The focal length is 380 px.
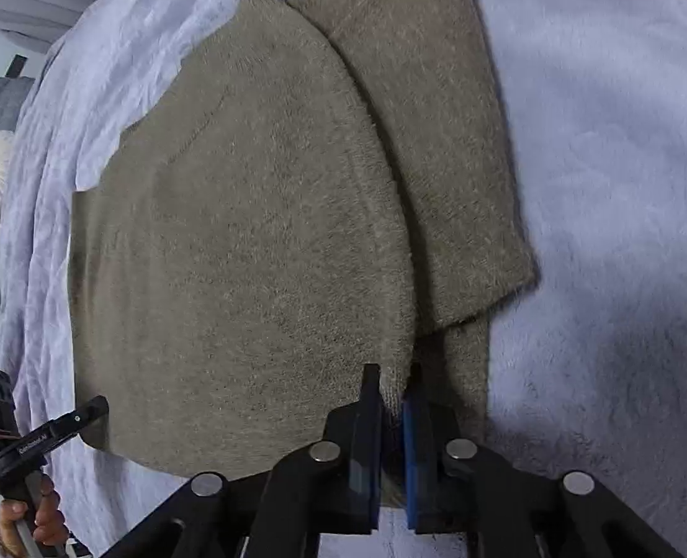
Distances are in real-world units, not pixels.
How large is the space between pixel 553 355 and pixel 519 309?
0.018 meters

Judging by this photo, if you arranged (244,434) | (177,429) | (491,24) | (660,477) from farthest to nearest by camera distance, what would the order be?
(177,429) → (244,434) → (491,24) → (660,477)

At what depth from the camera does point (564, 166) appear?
0.101 metres

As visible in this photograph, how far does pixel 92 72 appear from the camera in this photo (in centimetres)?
56.9

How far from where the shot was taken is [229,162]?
6.98 inches

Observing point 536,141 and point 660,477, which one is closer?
point 660,477

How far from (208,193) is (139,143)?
0.138m

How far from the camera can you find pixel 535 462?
9.5 cm

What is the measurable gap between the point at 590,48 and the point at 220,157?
0.173m

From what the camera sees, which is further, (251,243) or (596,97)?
(251,243)

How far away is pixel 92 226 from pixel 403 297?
340 millimetres

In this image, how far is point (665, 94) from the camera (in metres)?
0.077

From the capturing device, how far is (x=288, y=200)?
0.489 feet

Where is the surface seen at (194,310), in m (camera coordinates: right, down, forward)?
(-0.077, 0.016, 0.186)

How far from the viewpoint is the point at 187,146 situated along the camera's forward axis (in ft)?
0.681

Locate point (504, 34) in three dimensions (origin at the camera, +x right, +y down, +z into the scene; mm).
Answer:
(57, -92, 112)

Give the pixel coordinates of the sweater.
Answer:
(248, 241)

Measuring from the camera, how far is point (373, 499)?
2.73 inches
